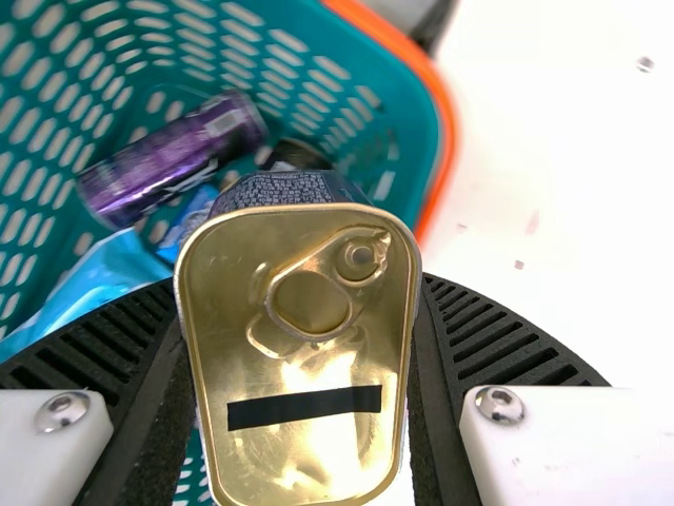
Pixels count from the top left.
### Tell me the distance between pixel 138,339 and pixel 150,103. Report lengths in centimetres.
My estimate is 35.5 cm.

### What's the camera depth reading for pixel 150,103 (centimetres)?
Estimated at 38.4 cm.

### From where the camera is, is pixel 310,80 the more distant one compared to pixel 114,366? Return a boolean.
true

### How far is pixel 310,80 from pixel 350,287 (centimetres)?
I'd say 25.6 cm.

